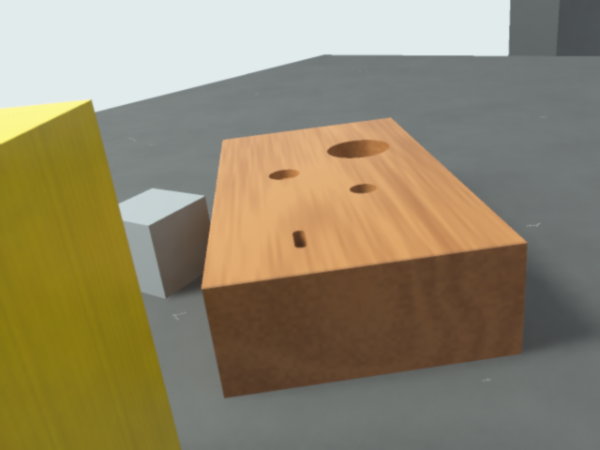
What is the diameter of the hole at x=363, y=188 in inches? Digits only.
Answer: 0.5
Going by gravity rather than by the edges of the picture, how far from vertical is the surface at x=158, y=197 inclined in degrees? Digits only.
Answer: 90
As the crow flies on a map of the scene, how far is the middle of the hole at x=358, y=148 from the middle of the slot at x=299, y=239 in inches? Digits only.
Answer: 4.6
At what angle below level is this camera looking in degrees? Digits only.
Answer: 23
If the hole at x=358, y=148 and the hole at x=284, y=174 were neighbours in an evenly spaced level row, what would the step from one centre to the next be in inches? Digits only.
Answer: 2.0
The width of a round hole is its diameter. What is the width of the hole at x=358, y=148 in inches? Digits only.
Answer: 1.4
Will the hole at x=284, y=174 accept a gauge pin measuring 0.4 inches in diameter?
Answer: Yes
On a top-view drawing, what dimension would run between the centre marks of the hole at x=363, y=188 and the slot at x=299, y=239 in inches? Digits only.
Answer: 2.2
